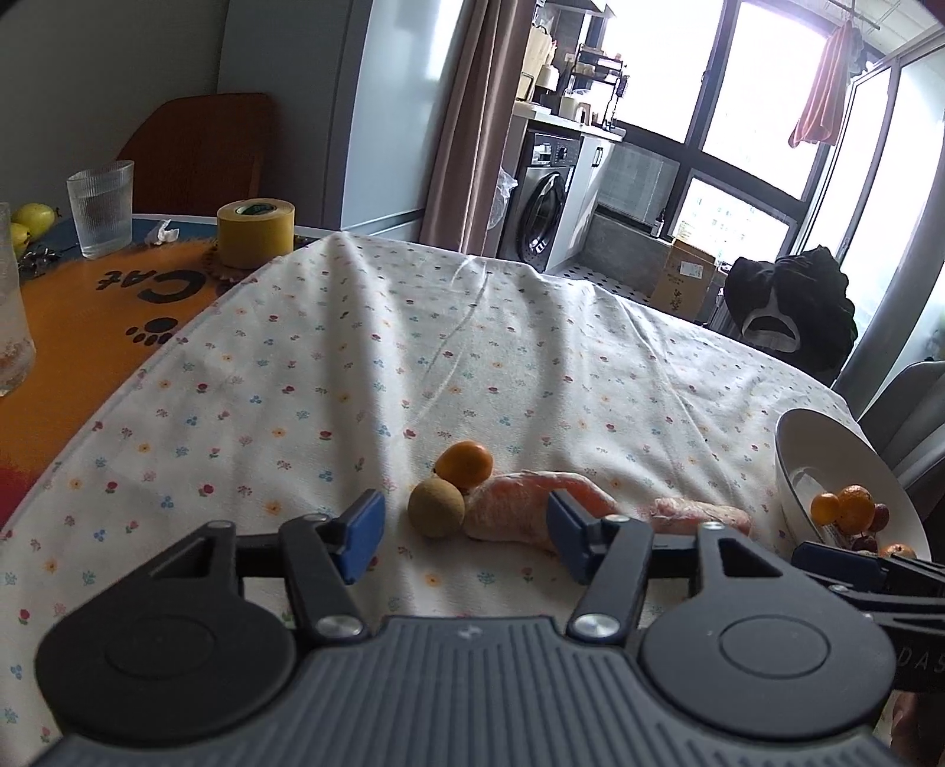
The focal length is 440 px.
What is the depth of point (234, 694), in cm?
4.1
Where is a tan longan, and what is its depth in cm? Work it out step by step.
Pixel: (436, 507)
Endpoints: (409, 496), (463, 522)
Apparent span = sqrt((463 - 409)^2 + (522 - 496)^2) = 60 px
True span: about 2.7 cm
Distance = focal length * true span / apparent span = 440 * 2.7 / 60 = 19.8 cm
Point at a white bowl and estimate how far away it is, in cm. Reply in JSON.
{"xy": [827, 436], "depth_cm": 30.0}
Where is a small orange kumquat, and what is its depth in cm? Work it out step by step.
Pixel: (465, 464)
Endpoints: (447, 448), (482, 482)
Apparent span = sqrt((482 - 447)^2 + (482 - 448)^2) = 49 px
True span: about 2.5 cm
Distance = focal length * true span / apparent span = 440 * 2.5 / 49 = 22.4 cm
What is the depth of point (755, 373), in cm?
42.8
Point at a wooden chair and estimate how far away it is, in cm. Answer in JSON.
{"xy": [195, 147], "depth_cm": 73.7}
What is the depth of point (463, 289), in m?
0.409
